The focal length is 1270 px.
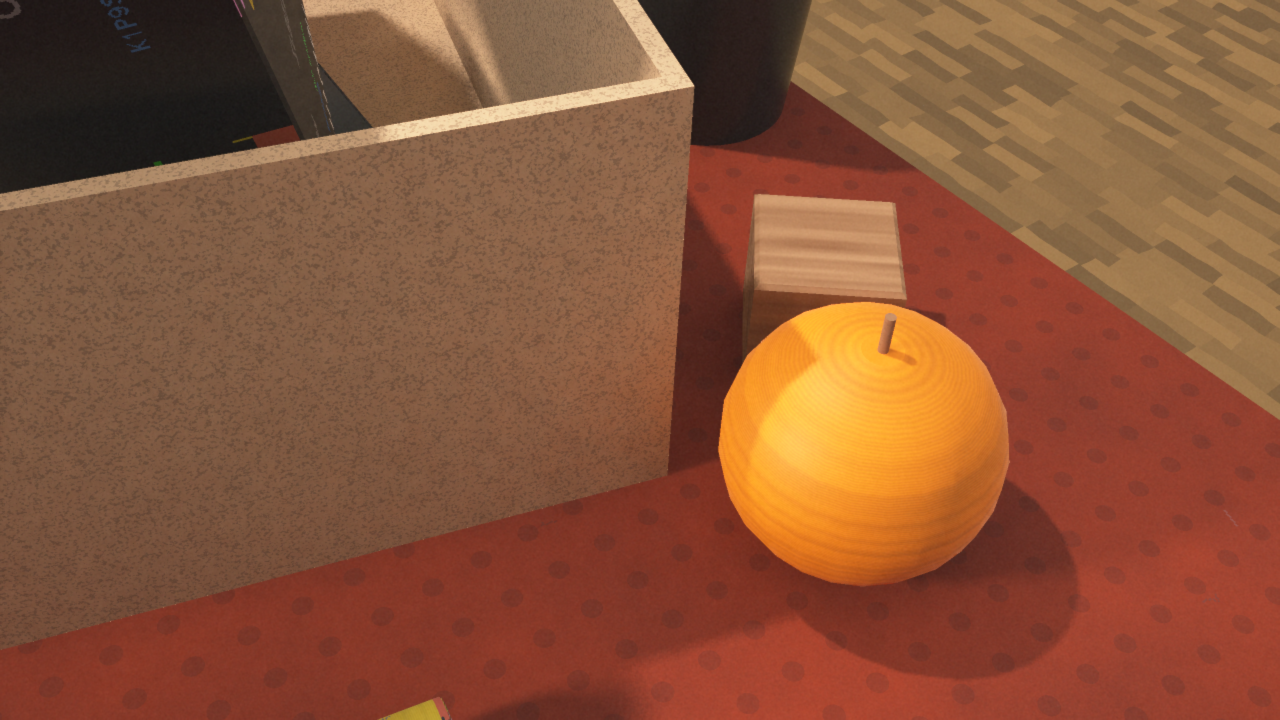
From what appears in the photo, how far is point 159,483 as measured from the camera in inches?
10.71

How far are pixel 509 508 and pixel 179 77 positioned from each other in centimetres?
14.0

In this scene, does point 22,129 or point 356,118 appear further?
point 356,118

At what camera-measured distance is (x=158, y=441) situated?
263 mm

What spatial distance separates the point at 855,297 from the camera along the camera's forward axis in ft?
1.073

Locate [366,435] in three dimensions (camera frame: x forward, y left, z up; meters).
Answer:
(0.283, 0.061, -0.017)

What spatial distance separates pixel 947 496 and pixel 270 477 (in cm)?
14.8

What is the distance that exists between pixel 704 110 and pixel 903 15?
166.7cm

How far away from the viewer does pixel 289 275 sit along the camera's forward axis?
0.804 ft

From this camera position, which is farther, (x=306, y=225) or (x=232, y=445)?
(x=232, y=445)

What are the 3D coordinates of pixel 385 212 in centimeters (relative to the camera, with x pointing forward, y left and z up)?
(24.2, 4.9, 2.8)

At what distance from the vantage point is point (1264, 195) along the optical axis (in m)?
1.686

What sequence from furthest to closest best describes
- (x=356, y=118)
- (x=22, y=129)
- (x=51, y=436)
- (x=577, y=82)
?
(x=356, y=118) → (x=577, y=82) → (x=51, y=436) → (x=22, y=129)

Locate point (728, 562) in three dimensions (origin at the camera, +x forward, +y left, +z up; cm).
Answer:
(31.4, -2.2, -5.0)

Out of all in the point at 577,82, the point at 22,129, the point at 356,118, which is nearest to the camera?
the point at 22,129

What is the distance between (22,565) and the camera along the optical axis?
0.275 metres

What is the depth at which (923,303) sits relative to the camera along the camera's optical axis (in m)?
0.382

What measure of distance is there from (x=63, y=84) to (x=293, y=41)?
0.232ft

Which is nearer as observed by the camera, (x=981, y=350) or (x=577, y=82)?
(x=577, y=82)

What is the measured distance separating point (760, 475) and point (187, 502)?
4.97 inches

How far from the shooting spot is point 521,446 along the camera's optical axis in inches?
11.98

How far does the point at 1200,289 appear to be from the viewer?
155.2 centimetres
